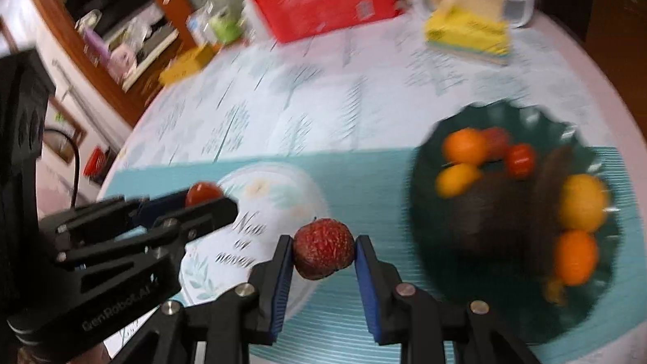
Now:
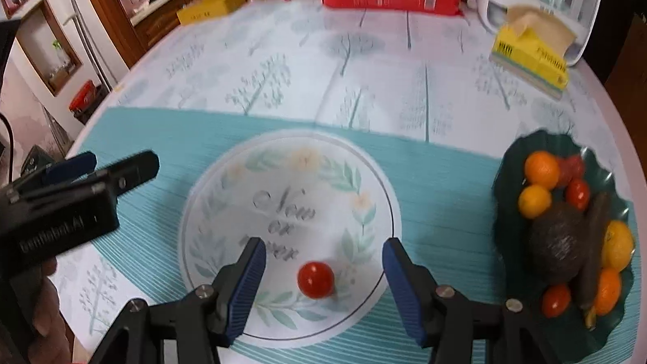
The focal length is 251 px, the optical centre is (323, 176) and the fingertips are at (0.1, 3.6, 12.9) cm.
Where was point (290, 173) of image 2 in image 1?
[247, 201]
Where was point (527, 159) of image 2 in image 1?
[442, 141]
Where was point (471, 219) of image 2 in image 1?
[396, 211]
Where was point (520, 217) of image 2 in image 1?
[440, 199]
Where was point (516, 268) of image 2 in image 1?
[439, 251]
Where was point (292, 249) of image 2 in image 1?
[251, 258]
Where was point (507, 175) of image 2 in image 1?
[425, 161]
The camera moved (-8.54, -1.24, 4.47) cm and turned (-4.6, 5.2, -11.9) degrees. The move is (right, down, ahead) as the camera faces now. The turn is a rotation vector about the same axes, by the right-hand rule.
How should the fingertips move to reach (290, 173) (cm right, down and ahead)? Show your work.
In image 1: (247, 201)
Lens distortion: small
With the camera's turn undone = (247, 201) rotated by (4.6, -5.2, 11.9) degrees = (220, 162)
Parallax in x = 220 − 290 = -70 px
Pixels from centre = 220 − 323 = -103 px
Depth = (focal length × move right − pixels from centre × move ahead) ÷ parallax = (251 × (-8.54) − (-103) × 4.47) ÷ (-70) = (-2143.54 − (-460.41)) ÷ (-70) = -1683.13 ÷ (-70) = 24.0 cm
Right of the camera = (x − centre x) × depth ÷ focal length = (290 − 323) × 24.0 ÷ 251 = -3.2 cm
Down from the camera = (y − centre y) × depth ÷ focal length = (173 − 176) × 24.0 ÷ 251 = -0.3 cm
From the fingertips = (right, down, depth) − fingertips = (-3.2, -0.3, 24.0) − (0.1, 3.6, 12.9) = (-3.3, -3.9, 11.1) cm
Would closing now pinch that exact spot? no
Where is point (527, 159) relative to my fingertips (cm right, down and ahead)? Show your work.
In image 1: (442, 141)
Lens distortion: too large to triangulate
Depth by eye ≈ 17.9 cm
Right of the camera ≈ 19.2 cm
Down from the camera ≈ -1.6 cm
From the fingertips = (right, down, depth) − fingertips = (19.2, -1.6, 17.9) − (0.1, 3.6, 12.9) = (19.1, -5.2, 5.0) cm
Would closing now pinch that exact spot? no
